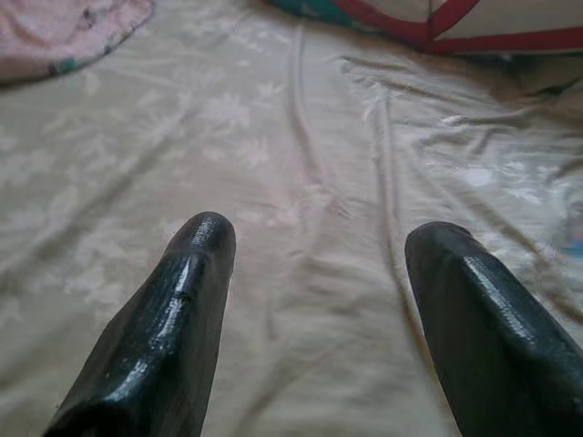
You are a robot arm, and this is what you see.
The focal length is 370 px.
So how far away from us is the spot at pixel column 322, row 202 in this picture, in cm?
Depth: 44.2 cm.
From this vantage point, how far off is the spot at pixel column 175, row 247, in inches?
About 3.3 in from the camera.
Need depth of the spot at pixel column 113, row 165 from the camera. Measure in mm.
Close to 436 mm.
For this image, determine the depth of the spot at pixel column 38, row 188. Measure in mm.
It's roughly 393 mm from the lens.
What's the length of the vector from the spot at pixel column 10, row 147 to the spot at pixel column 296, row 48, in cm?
About 53.3 cm, straight-line.
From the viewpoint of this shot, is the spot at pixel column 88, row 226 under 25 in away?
Yep.
